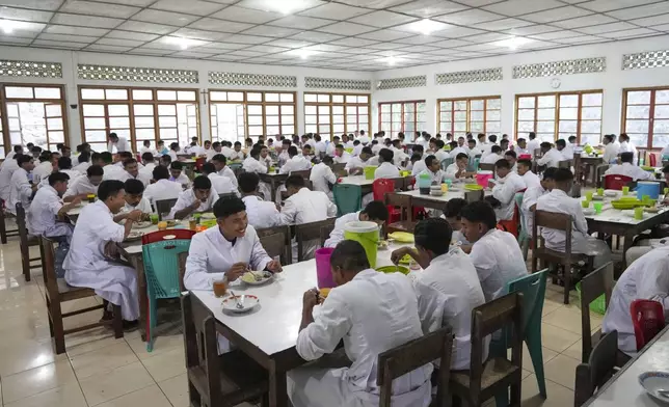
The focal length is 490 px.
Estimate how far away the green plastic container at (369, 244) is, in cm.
269.7
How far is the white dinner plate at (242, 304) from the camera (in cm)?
246.1
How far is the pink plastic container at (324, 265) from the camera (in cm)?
260.0
